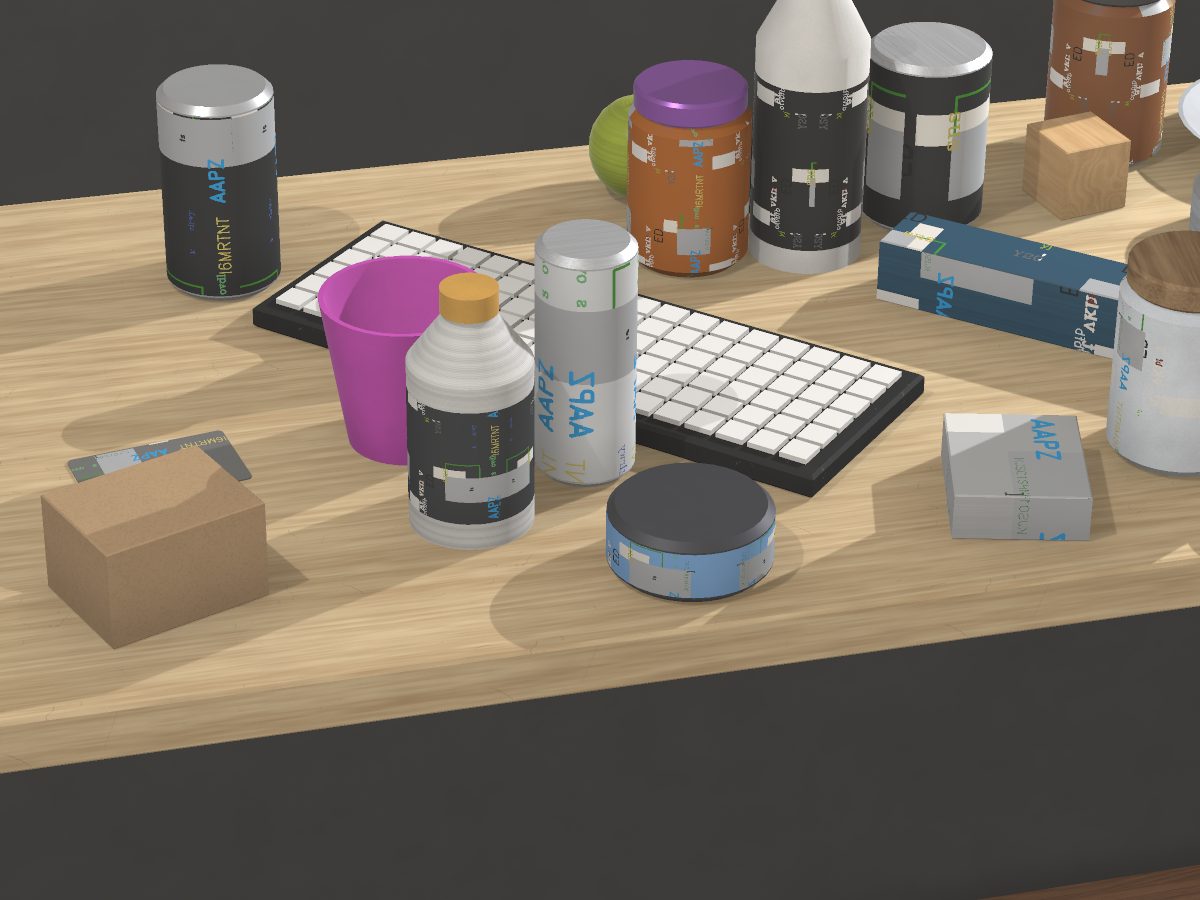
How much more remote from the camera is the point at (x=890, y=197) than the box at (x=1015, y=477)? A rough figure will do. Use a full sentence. Along the optical axis, the point at (x=890, y=197) is offset behind the box at (x=1015, y=477) by 0.3 m.
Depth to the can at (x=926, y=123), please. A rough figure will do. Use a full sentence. Relative to the camera, the can at (x=926, y=123) sits at a depth of 2.0 m.
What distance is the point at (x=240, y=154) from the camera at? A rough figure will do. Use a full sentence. In camera coordinates, the point at (x=240, y=154) has a depth of 1.9 m.
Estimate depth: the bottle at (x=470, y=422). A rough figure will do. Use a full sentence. The estimated depth of the bottle at (x=470, y=422) from the camera is 1.7 m.
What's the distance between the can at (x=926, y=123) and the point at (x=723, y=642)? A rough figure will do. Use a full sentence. The point at (x=723, y=642) lies at a distance from the can at (x=926, y=123) of about 0.4 m.
